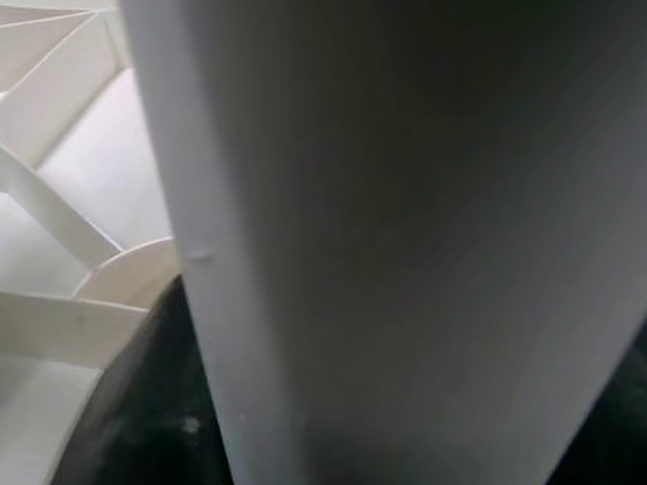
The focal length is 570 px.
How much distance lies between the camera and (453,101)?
0.04 m

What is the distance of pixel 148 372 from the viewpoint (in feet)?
0.20

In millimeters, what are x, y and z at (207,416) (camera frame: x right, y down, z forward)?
(-13, 18, 62)

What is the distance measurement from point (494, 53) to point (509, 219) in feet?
0.05

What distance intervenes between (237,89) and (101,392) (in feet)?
0.12

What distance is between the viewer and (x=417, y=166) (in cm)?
4.6

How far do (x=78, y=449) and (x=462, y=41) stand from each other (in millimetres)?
54

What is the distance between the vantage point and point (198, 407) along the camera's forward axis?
2.42 inches

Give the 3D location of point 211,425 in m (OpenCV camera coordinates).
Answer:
(-0.012, 0.020, 0.062)

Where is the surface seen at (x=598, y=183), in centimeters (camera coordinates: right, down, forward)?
(2.3, -0.5, 4.7)

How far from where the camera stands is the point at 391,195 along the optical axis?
0.05 metres

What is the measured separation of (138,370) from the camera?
0.06 metres

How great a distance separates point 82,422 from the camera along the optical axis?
0.198 feet

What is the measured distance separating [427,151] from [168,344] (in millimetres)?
38

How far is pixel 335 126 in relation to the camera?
45 millimetres

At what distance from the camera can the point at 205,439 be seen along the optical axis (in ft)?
0.20

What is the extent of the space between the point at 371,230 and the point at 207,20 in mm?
22
